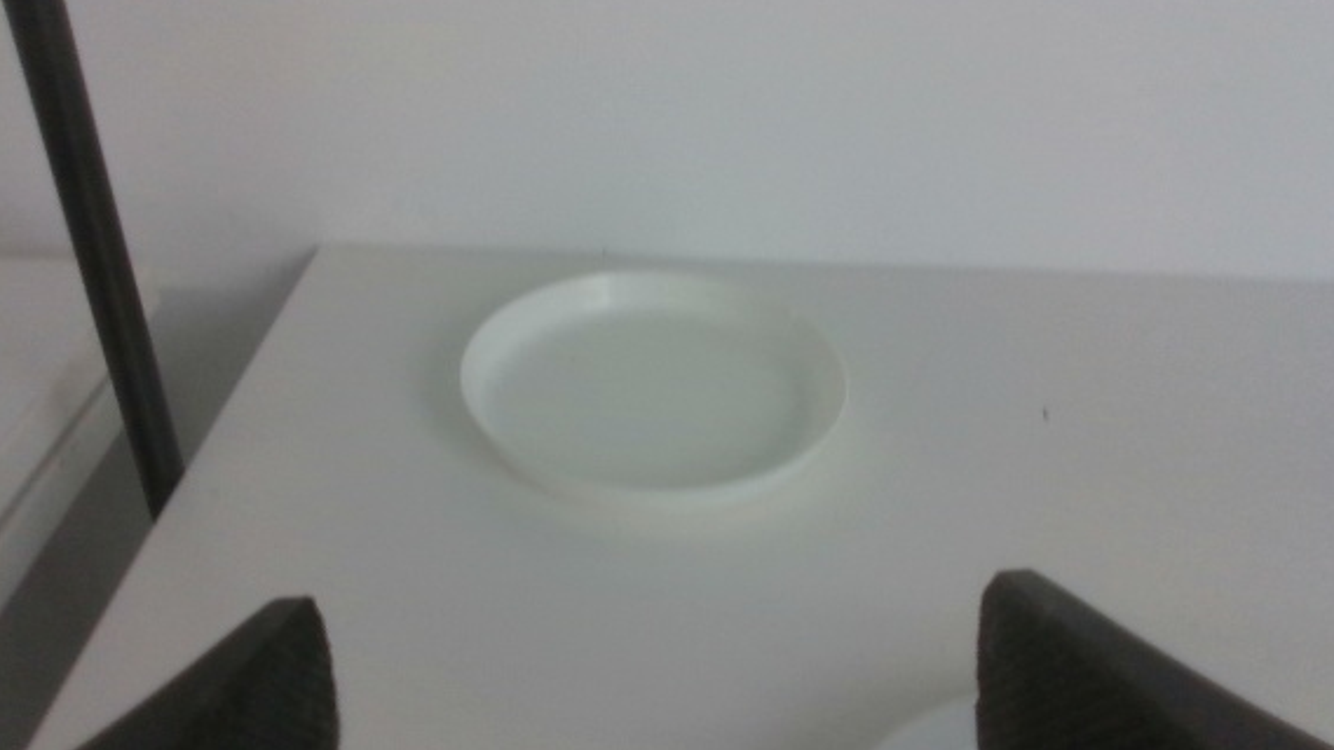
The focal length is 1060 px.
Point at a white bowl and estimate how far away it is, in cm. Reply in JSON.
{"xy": [655, 390], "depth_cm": 53.6}
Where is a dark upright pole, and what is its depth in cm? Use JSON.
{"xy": [92, 226], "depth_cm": 39.9}
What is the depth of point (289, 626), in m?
0.105
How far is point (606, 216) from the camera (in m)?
0.642
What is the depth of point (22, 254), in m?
0.662
